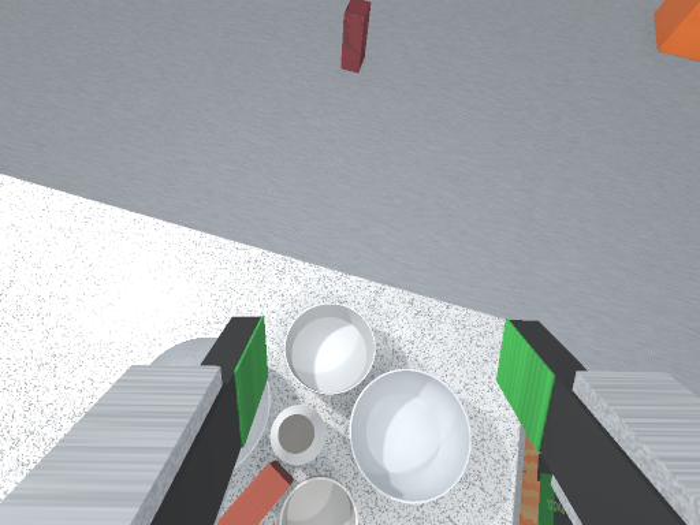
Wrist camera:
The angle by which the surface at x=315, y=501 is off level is 0°.
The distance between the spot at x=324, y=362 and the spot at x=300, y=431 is 12.7 cm.
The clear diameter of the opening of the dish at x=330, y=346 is 9.6 cm.
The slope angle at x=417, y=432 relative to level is 0°.
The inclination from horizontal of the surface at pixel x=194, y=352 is 47°.
